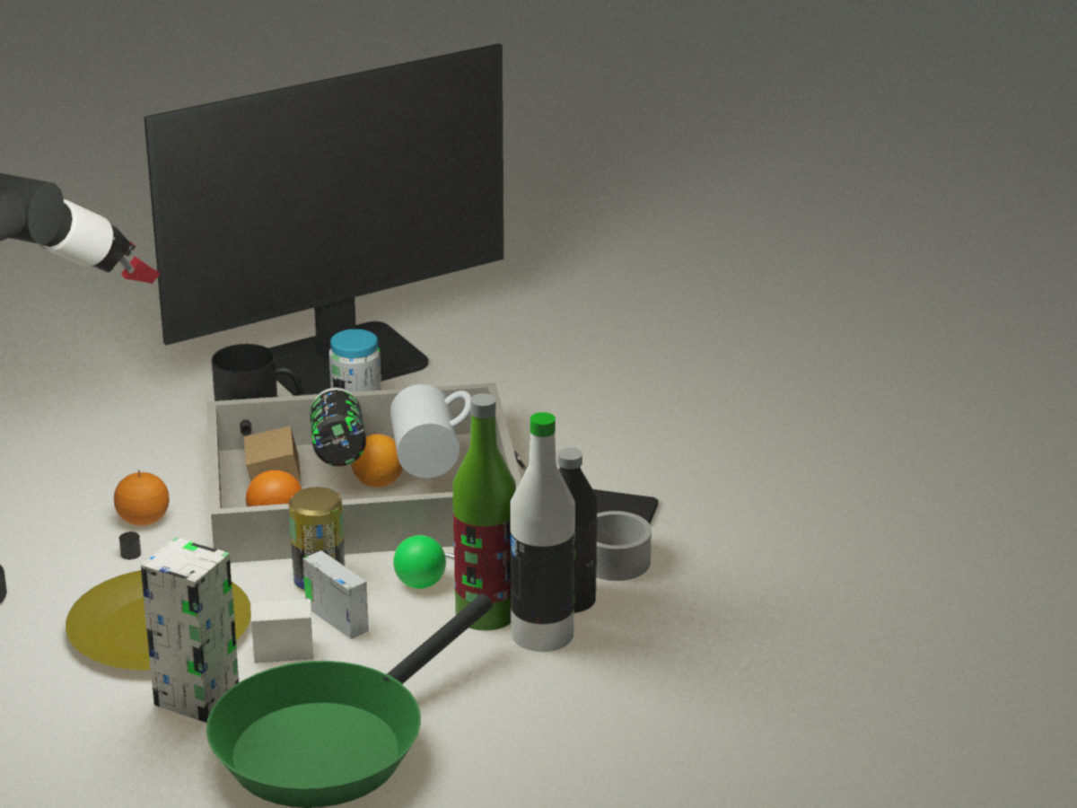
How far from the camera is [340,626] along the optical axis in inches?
112.13

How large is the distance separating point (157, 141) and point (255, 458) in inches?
17.70

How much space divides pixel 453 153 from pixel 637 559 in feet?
2.544

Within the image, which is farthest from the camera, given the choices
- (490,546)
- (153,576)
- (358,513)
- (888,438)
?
(888,438)

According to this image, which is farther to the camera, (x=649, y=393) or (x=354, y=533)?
(x=649, y=393)

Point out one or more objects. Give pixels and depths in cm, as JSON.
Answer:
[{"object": "monitor", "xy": [327, 201], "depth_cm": 334.1}]

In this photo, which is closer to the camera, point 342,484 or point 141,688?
point 141,688

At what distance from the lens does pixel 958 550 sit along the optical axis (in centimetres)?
301.8

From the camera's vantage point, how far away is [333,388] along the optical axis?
10.460 feet

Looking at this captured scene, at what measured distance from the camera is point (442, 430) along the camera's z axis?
120.88 inches

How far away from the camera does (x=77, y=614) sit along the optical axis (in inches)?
112.80

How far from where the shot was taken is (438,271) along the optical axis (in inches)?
137.64

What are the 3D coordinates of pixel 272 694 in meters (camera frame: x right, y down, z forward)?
(-0.308, 0.336, 2.705)

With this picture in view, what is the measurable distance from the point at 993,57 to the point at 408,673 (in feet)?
7.866

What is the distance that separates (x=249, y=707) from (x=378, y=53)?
221.8 cm

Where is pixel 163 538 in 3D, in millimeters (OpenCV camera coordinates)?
(-488, 175, 3045)

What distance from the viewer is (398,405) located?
10.301 ft

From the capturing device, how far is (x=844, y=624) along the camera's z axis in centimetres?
286.9
